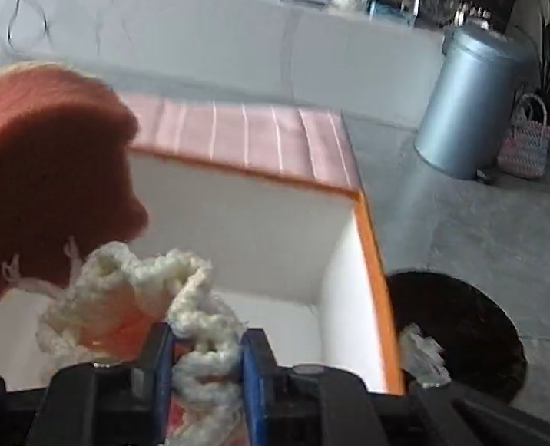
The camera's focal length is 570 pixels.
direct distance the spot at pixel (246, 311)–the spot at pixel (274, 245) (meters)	0.06
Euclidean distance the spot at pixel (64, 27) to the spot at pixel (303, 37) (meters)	0.70
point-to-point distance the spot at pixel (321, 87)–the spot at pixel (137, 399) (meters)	1.67
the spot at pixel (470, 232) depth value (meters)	1.42
